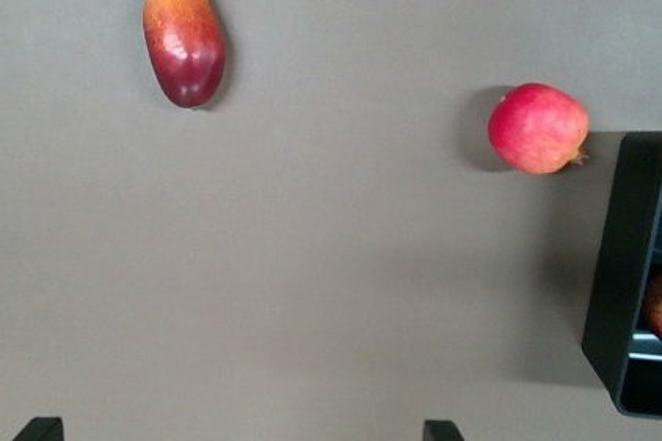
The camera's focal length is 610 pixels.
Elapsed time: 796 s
[request] Judging by the image, how wide do you think the round fruit @ (538, 129) is, in meters? No need to be exact.
[reply] 0.08 metres
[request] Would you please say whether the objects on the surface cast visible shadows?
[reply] Yes, soft shadows are visible on the grey surface beside the objects.
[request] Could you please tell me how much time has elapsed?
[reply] The elapsed time is 796 seconds.
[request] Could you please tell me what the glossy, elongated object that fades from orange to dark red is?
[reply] It looks like a ripe mango.
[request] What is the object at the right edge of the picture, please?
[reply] A black bin or crate
